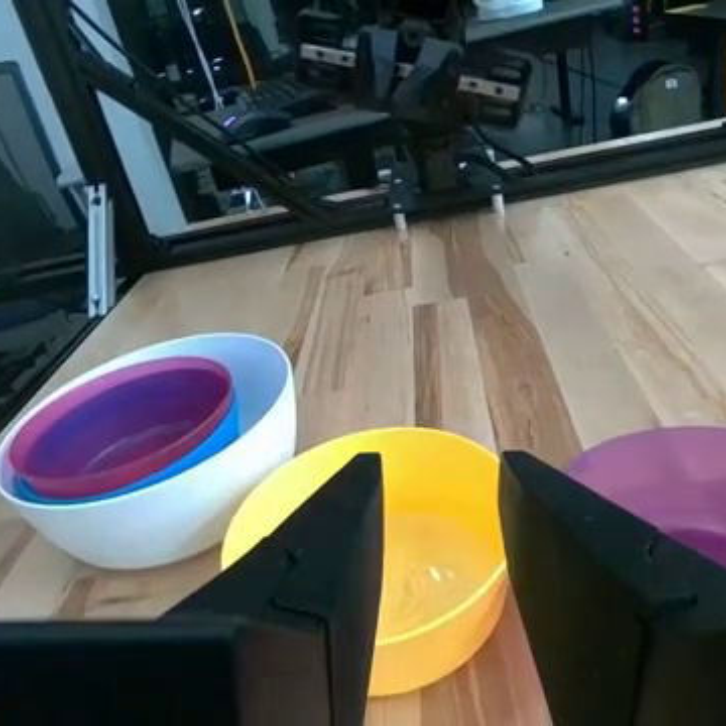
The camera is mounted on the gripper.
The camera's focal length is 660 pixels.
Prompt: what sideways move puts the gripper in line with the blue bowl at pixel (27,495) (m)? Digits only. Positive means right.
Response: -0.177

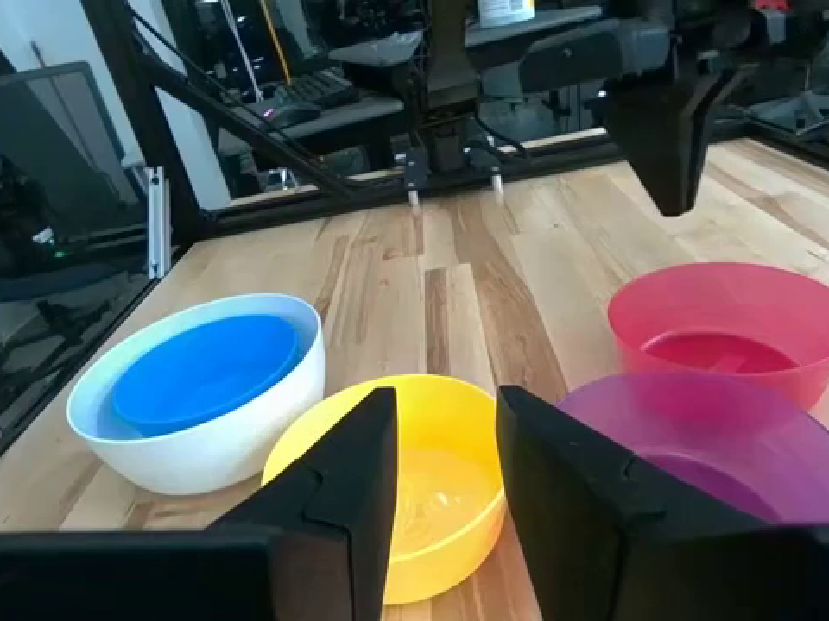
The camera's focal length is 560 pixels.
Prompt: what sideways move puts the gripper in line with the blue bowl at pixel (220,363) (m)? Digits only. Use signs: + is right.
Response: -0.142

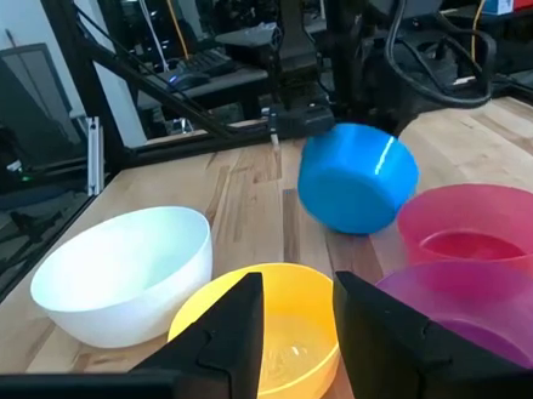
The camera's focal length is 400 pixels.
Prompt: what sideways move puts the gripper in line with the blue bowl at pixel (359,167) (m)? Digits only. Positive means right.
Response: 0.072

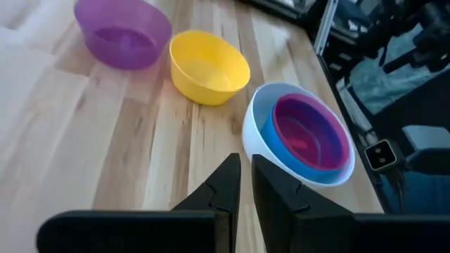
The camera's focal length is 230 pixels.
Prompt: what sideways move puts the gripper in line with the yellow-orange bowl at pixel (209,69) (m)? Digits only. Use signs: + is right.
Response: -0.040

